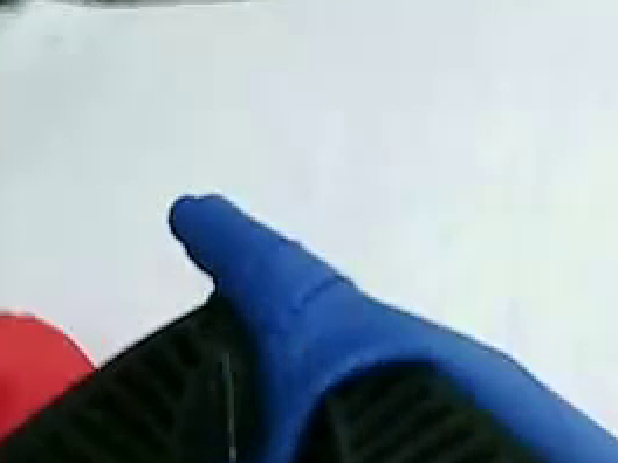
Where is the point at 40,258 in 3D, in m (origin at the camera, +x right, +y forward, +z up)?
(-0.144, 0.573, -0.014)

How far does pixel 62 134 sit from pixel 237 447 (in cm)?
54.5

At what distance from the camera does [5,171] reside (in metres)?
0.634

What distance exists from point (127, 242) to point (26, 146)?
5.04 inches

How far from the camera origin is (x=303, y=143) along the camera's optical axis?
1.912ft

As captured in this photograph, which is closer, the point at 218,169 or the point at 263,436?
the point at 263,436

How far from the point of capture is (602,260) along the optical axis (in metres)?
0.474

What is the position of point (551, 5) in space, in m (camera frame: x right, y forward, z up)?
(0.142, 0.610, 0.132)

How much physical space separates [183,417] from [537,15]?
1.773ft

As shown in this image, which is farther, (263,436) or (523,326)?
(523,326)

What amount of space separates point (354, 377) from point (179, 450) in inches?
0.87

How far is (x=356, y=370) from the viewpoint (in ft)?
0.385

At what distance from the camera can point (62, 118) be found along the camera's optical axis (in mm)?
659

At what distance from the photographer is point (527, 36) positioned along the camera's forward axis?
1.956 feet

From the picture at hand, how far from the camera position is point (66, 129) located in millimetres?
649

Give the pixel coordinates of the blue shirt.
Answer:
(560, 454)

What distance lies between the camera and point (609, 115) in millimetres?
535
